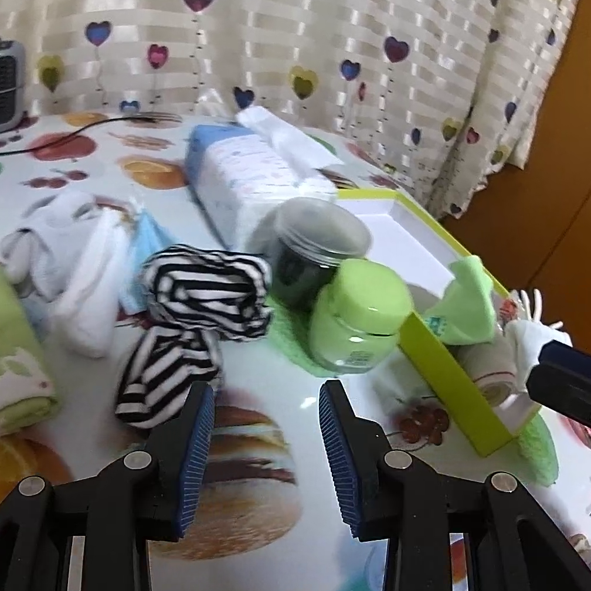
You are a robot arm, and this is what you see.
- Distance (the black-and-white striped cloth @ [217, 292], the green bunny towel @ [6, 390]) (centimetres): 12.3
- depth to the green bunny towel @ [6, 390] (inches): 5.2
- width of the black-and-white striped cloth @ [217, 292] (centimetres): 4.5
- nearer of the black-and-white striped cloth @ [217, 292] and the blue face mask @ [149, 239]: black-and-white striped cloth
